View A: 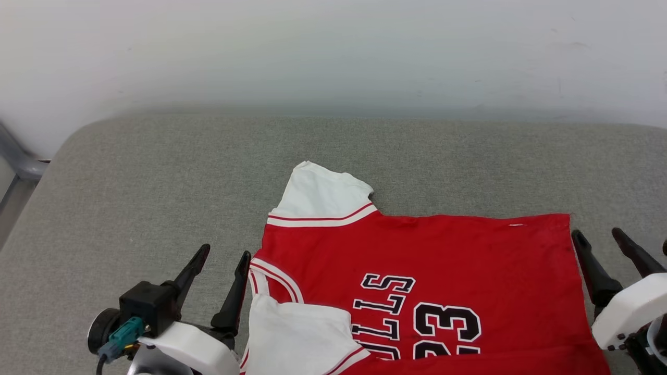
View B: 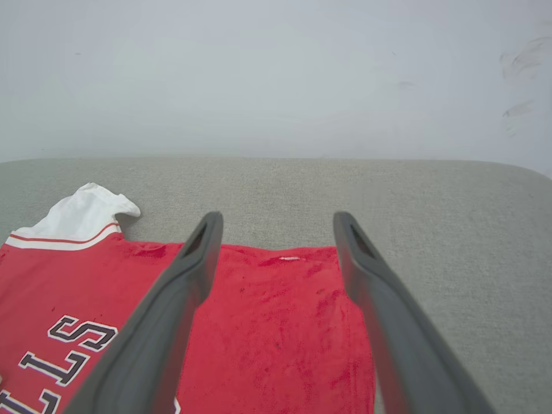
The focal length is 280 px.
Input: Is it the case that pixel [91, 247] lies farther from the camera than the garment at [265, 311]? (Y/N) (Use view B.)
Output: Y
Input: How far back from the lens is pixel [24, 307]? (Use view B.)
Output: 27.7 centimetres
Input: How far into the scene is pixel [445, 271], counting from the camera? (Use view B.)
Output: 27.1 centimetres
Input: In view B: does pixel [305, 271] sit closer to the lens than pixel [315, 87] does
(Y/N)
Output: Y
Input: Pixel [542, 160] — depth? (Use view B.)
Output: 55.1 centimetres
